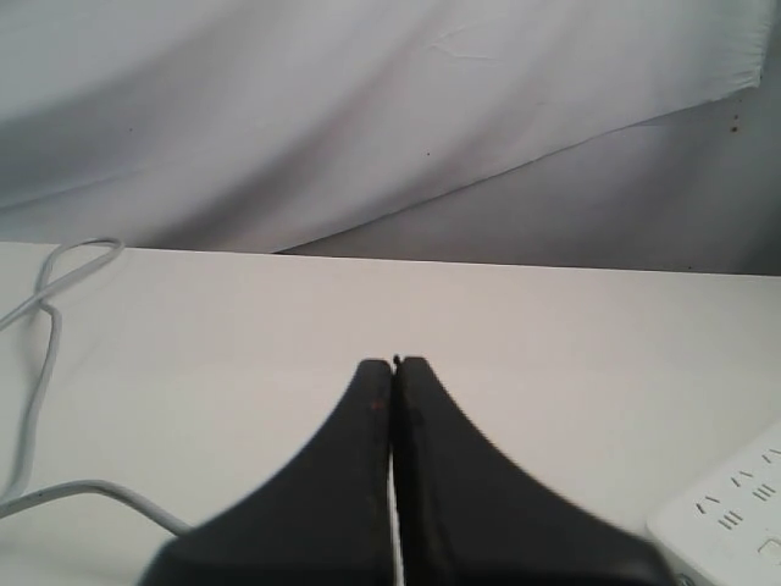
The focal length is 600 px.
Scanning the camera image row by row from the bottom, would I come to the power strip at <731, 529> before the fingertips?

yes

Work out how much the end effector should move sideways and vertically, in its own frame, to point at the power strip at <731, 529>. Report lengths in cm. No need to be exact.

right 20 cm; down 19 cm

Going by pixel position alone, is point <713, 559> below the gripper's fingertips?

yes

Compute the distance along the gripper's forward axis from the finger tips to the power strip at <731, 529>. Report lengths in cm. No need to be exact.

17 cm

